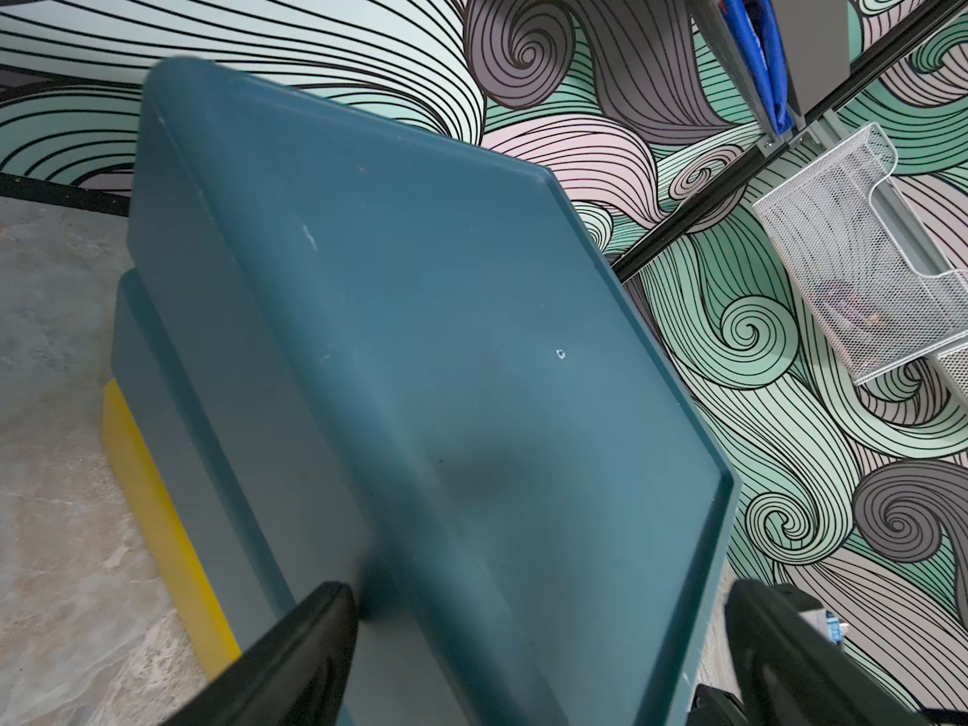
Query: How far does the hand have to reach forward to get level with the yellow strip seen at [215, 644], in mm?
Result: Looks like 55 mm.
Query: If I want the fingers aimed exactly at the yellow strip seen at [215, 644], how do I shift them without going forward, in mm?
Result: You'd go 157 mm to the left and 111 mm down.
